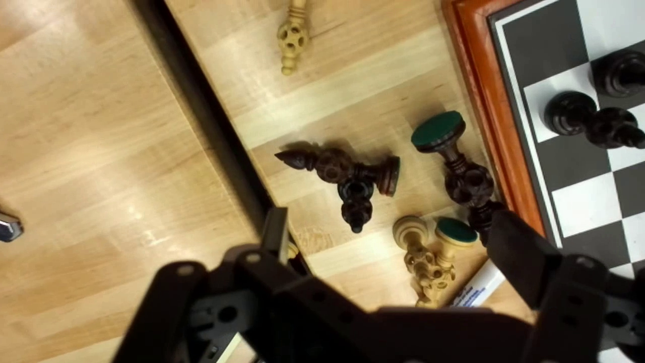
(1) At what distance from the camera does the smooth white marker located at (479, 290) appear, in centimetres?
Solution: 30 centimetres.
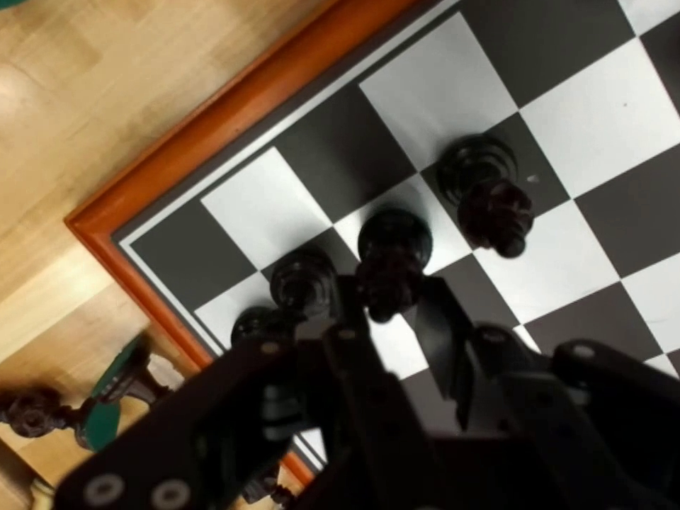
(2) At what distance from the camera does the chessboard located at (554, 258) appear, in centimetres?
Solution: 21 centimetres.
